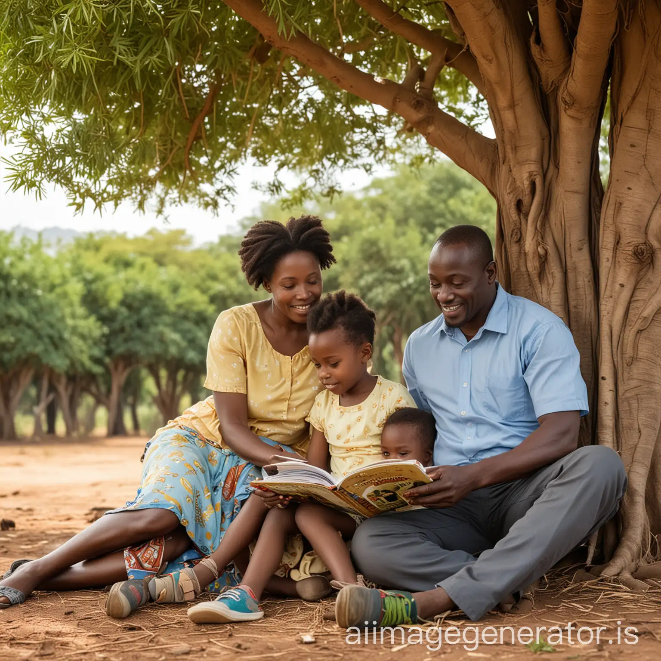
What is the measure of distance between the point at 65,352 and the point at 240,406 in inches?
875

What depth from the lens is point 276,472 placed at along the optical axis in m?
3.63

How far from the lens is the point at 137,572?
3.74m

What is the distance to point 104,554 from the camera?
3.88 m

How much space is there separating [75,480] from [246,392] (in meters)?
8.54

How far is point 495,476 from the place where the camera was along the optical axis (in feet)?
11.1

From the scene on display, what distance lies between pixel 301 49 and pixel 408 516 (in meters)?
2.79

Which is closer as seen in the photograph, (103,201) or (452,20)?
(452,20)

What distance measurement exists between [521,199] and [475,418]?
4.71ft

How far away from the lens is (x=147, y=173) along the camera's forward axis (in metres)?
6.73

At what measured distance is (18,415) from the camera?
5841 centimetres

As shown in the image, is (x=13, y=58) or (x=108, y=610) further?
(x=13, y=58)

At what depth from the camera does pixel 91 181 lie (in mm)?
5914

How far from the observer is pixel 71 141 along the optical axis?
5496 millimetres

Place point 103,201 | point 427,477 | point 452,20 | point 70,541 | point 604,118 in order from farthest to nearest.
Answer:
point 604,118 → point 103,201 → point 452,20 → point 70,541 → point 427,477

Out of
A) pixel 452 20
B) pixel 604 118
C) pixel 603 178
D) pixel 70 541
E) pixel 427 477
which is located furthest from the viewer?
pixel 603 178

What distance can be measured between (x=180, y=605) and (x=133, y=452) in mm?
17770

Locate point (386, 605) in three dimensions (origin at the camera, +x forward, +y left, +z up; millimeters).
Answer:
(2990, -212, -1044)

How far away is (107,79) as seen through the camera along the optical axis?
5.17m

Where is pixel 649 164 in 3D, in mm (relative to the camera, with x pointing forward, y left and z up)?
(4195, -1699, 884)

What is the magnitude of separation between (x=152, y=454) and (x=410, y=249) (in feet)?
66.3

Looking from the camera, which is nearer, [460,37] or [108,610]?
[108,610]

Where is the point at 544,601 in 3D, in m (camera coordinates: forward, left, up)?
(3.45, -0.94, -1.19)
